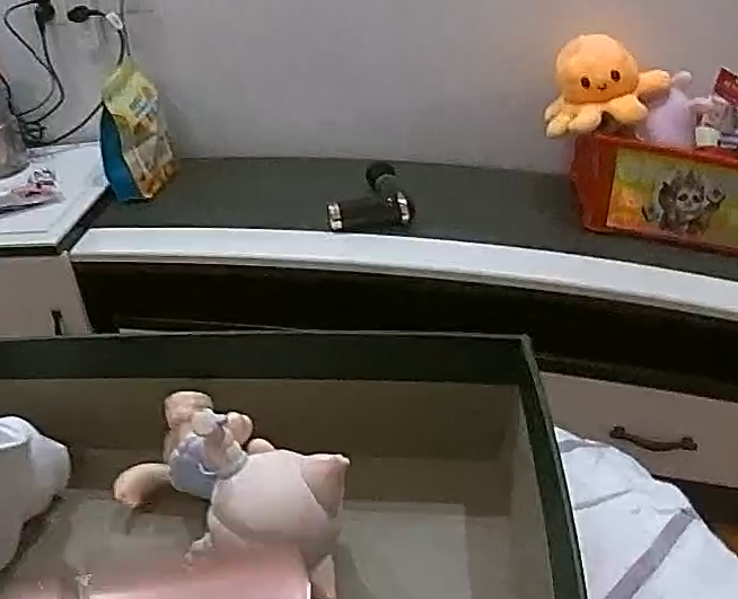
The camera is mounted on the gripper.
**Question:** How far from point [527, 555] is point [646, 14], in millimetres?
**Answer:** About 1120 mm.

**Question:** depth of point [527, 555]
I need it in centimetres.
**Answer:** About 20 cm.

